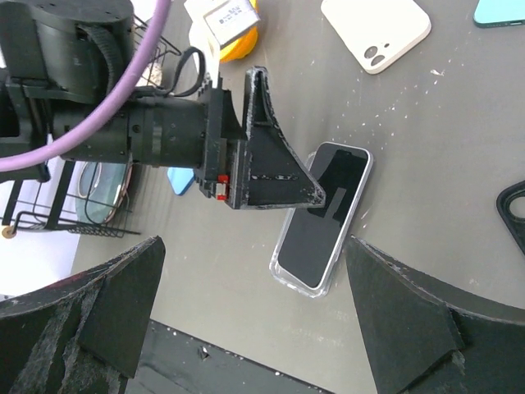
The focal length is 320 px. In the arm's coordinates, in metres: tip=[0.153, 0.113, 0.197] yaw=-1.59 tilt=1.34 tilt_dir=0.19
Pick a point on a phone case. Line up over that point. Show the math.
Phone case: pixel (283, 277)
Spot straight below the gripper: (396, 284)
Error right in the image ~ -0.122 m
Error up in the image ~ 0.020 m
Image right, in the arm's axes = (cos(yaw), sin(yaw)) = (cos(-1.59), sin(-1.59)) = (-0.019, -1.000)
Image up, in the arm's axes = (-sin(yaw), cos(yaw)) = (1.000, -0.019)
Move = error right * image right + error up * image up = -0.122 * (-0.019, -1.000) + 0.020 * (1.000, -0.019) = (0.022, 0.122) m
New position = tip + move = (0.153, 0.113) + (0.022, 0.122) = (0.175, 0.235) m
Length of the move = sqrt(0.022**2 + 0.122**2) = 0.124 m
Lined up already (within 0.02 m)? 0.124 >= 0.02, so no
